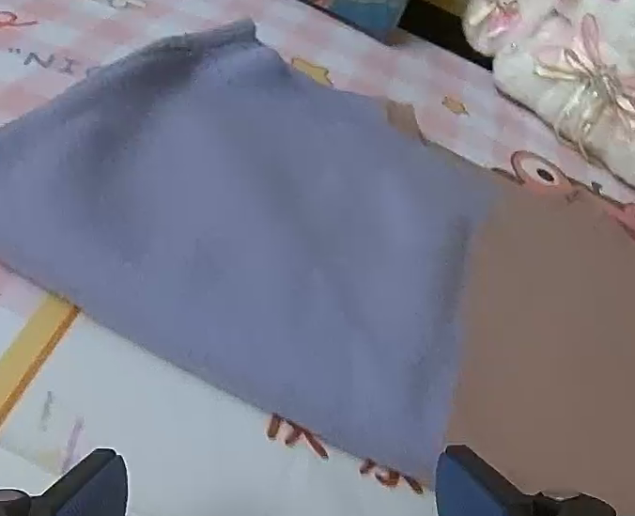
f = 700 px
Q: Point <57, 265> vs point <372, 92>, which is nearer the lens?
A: point <57, 265>
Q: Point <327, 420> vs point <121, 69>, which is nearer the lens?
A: point <327, 420>
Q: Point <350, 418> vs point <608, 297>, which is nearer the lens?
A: point <350, 418>
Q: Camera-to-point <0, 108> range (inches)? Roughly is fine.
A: 12 inches
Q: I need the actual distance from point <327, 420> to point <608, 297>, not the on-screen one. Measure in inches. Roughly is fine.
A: 8 inches
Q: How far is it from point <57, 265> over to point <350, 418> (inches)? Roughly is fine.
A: 5 inches
